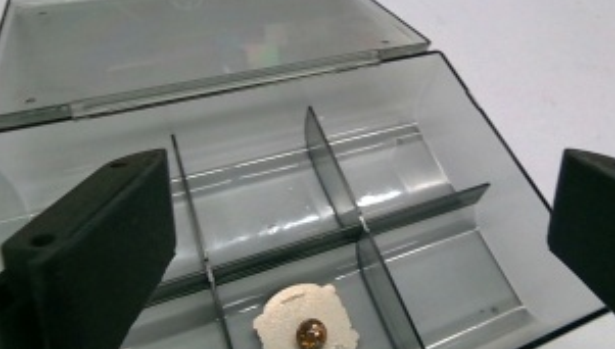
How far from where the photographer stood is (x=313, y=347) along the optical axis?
16.0 centimetres

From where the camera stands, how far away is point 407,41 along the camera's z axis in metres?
0.205

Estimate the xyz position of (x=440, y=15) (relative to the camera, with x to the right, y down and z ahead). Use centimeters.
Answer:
(8.6, -10.2, 27.8)

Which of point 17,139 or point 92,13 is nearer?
point 17,139

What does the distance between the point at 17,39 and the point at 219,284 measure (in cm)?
15.3

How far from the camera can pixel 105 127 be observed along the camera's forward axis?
0.164 metres

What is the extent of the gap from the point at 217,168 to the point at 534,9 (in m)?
0.245

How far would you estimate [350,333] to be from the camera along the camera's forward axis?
0.166m

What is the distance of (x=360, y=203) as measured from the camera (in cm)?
19.9

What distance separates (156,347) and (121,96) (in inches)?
3.54

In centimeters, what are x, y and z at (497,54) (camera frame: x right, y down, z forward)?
(11.7, -7.4, 26.4)

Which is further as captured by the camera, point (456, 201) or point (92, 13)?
point (92, 13)

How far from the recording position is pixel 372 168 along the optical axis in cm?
20.9

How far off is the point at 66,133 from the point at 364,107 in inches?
4.95

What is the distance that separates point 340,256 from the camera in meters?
0.181

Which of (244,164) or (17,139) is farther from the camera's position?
(244,164)

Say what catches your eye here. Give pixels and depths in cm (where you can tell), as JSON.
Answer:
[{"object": "gold pin", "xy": [309, 339], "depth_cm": 16.0}, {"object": "clear smoky plastic organizer box", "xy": [472, 125]}]

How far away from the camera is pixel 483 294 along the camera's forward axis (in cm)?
18.2
